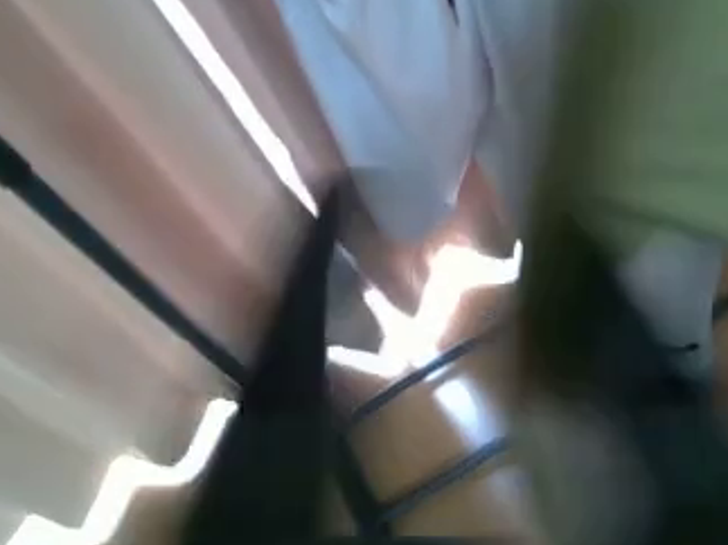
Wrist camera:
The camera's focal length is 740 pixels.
What's the depth of the spot at pixel (41,543) in this frame? Answer in m. Return JSON. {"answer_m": 1.202}
Camera distance of the spot at pixel (458,354)? Answer in m. Return JSON. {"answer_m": 1.146}
Please report the distance between the lens and the spot at pixel (12,86). Answer in m. Return JSON. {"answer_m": 0.635}
How much distance lies between the spot at pixel (433,343) and the spot at pixel (411,413), point to point? Answer in m. Return JSON. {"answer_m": 0.111}
Of the spot at pixel (411,413) and the spot at pixel (39,302), which one is farther from the camera? Return JSON. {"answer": "spot at pixel (411,413)"}
the spot at pixel (206,248) further from lens than the spot at pixel (433,343)
Return JSON. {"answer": false}
How far apart are the spot at pixel (206,248) and the spot at pixel (39,302) in real space, point to point? Answer in m. Return JSON. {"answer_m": 0.198}
